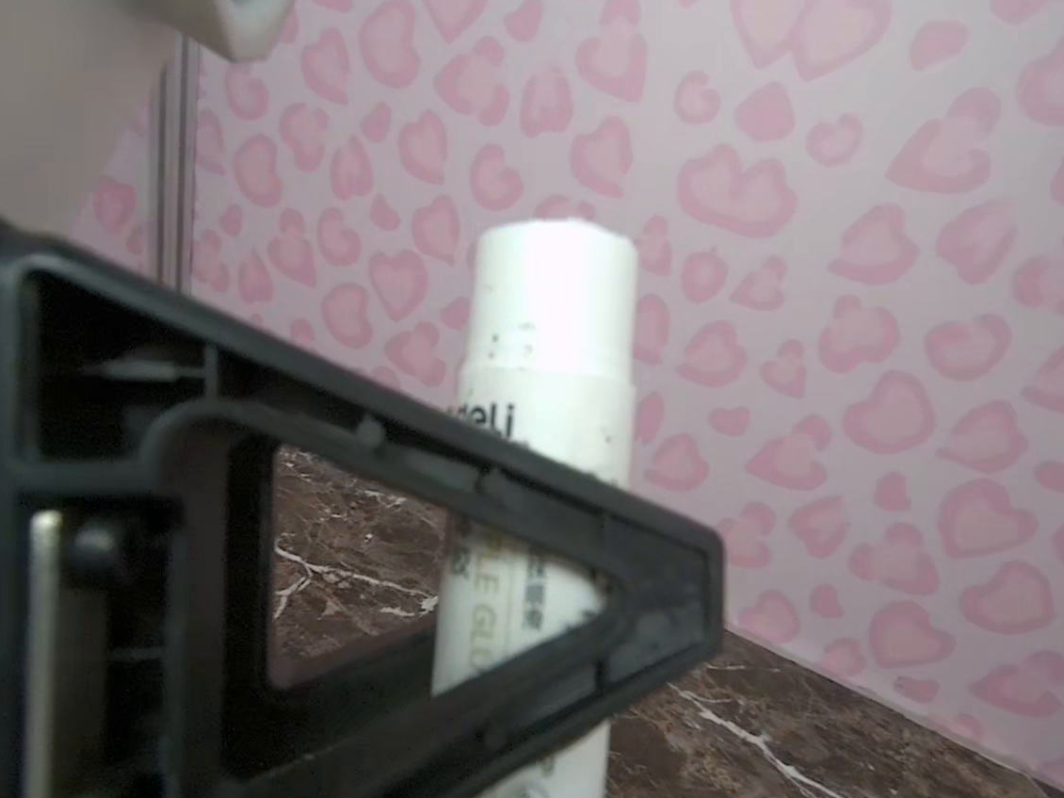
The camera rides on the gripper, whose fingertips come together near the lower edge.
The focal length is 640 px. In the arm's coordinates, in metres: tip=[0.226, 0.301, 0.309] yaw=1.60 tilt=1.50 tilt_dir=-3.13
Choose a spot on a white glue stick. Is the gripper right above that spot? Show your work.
White glue stick: at (546, 368)
Going straight down, the gripper lands at: (493, 789)
Gap right in the image ≈ -0.006 m (as if seen from straight overhead; perspective puts the point's pixel right of the landing spot)
Gap up in the image ≈ 0.017 m
Image right, in the arm's axes = (cos(yaw), sin(yaw)) = (cos(1.60), sin(1.60)) = (-0.029, 1.000)
Image up, in the arm's axes = (-sin(yaw), cos(yaw)) = (-1.000, -0.029)
Move = gap right × image right + gap up × image up = -0.006 × (-0.029, 1.000) + 0.017 × (-1.000, -0.029) = (-0.017, -0.006) m
New position = tip + move = (0.226, 0.301) + (-0.017, -0.006) = (0.209, 0.295) m
Length of the move = √((-0.017)² + (-0.006)²) = 0.018 m
Lined up (within 0.02 m)? 0.018 < 0.02, so yes
